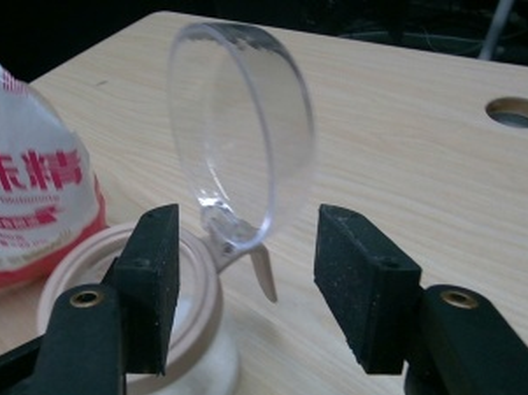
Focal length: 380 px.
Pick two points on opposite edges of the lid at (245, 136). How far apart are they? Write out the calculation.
Real span ≈ 6.6 cm
Endpoints: (222, 23), (265, 235)
Span in pixels = √((265 − 222)² + (235 − 23)²) = 216 px
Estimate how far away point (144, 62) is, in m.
0.525
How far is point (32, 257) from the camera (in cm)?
22.6
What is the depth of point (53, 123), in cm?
19.8
